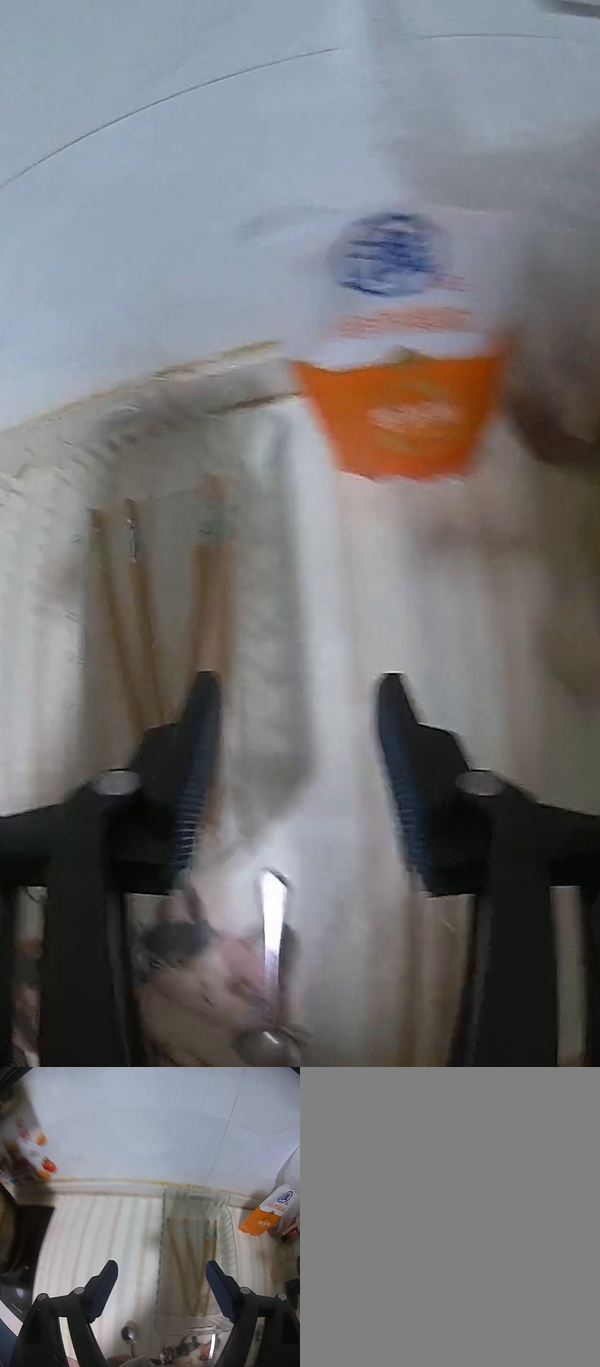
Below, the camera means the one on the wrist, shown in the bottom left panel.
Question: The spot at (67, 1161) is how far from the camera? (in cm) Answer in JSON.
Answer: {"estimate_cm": 32.4}

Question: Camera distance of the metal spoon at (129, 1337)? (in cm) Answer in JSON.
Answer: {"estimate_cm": 22.3}

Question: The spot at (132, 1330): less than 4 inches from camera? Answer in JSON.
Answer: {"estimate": false}

